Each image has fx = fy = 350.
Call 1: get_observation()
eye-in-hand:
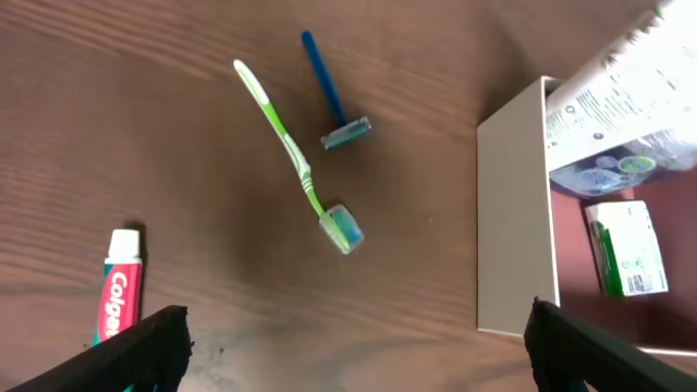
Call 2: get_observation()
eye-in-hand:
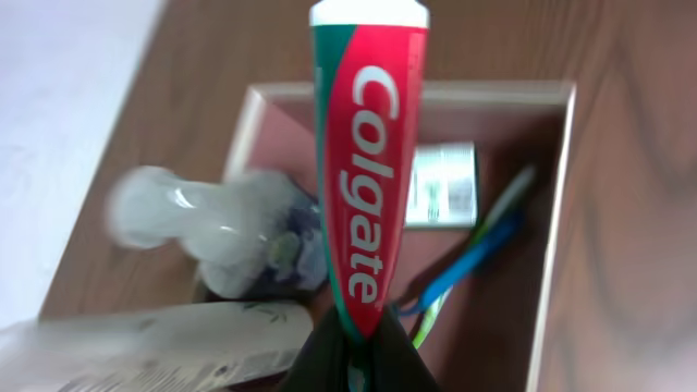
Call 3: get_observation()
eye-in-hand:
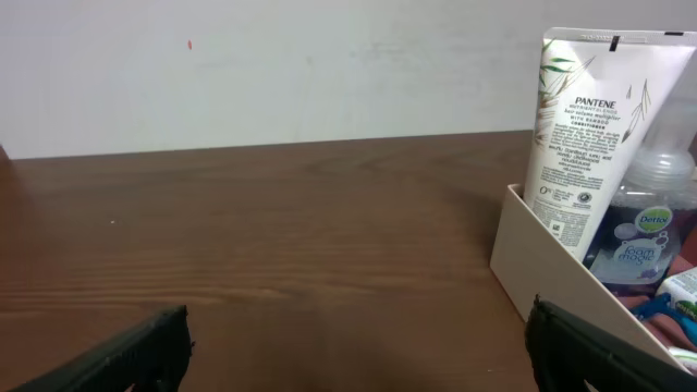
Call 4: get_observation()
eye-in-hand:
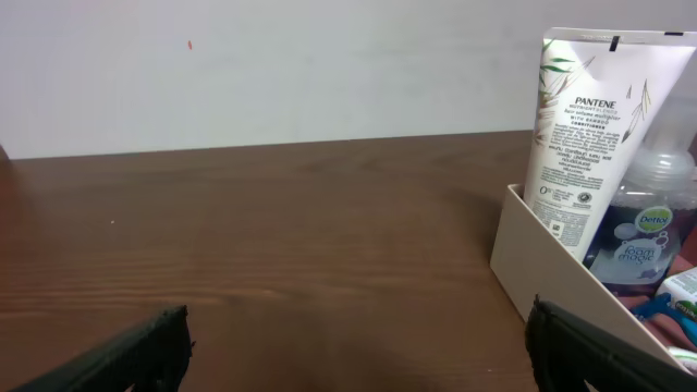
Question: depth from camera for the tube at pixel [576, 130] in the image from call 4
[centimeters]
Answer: 22.8cm

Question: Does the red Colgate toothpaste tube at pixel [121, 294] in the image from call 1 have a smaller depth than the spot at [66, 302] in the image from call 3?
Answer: yep

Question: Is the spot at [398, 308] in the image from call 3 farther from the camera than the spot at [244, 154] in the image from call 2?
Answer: yep

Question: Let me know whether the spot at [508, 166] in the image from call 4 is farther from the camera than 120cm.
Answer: nope

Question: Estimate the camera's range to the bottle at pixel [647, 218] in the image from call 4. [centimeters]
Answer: 25.9cm

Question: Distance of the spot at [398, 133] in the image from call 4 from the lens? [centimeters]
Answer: 61.3cm

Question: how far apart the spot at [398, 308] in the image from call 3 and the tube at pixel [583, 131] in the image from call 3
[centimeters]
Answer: 19.4cm

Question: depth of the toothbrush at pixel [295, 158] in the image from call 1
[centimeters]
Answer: 29.1cm

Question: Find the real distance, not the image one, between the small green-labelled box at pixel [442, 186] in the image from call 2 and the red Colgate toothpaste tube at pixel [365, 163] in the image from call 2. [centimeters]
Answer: 17.8cm

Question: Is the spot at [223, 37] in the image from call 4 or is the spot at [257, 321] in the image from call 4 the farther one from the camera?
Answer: the spot at [223, 37] in the image from call 4

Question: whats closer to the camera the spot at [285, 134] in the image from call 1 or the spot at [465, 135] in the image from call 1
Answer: the spot at [285, 134] in the image from call 1

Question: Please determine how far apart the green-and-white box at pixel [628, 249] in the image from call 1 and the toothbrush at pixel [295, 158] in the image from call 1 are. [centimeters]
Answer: 31.4cm

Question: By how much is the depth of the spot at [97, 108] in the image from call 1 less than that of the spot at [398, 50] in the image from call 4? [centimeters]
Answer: 26.4cm

